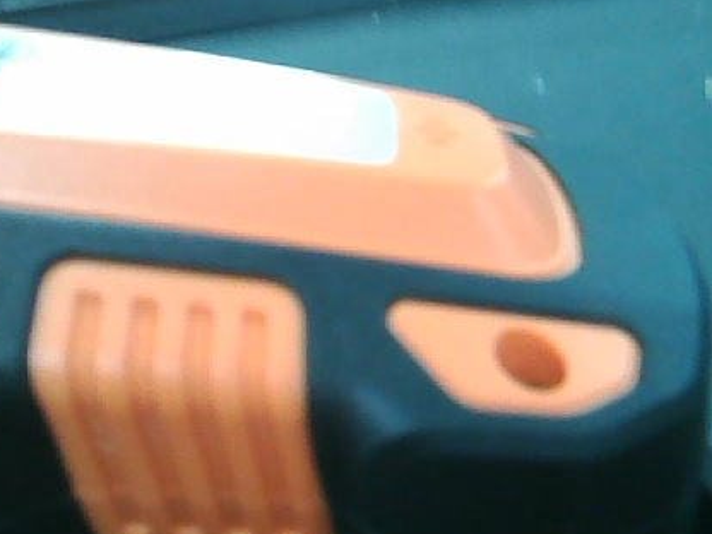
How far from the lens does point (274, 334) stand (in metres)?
0.062

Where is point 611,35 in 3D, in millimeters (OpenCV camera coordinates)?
(163, -148, 539)

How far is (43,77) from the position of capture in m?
0.082

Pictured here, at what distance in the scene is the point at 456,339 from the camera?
2.49 inches

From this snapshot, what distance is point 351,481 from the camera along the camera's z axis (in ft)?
0.199

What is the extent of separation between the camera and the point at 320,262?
6.6 cm

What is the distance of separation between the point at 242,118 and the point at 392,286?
0.025m

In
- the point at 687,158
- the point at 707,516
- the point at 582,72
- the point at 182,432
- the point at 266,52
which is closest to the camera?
the point at 182,432

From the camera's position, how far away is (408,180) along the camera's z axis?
0.245ft

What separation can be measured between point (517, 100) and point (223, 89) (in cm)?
41.6

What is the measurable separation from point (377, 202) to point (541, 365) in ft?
0.063

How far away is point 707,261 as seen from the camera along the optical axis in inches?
13.31

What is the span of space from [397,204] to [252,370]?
0.020 meters

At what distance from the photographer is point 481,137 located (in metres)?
0.084

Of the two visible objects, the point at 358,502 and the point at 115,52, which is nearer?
the point at 358,502

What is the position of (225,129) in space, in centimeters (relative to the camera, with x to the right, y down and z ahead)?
(-1.2, -1.3, 7.7)

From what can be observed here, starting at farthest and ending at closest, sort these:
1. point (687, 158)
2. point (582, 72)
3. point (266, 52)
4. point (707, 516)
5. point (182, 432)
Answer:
point (266, 52), point (582, 72), point (687, 158), point (707, 516), point (182, 432)

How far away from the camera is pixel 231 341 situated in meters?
0.061

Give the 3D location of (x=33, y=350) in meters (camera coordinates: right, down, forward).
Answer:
(-0.022, 0.006, 0.058)

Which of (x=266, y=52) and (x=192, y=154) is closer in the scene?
(x=192, y=154)

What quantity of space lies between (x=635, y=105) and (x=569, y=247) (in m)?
0.416

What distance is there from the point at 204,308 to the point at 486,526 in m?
0.026

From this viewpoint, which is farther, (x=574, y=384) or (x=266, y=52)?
(x=266, y=52)
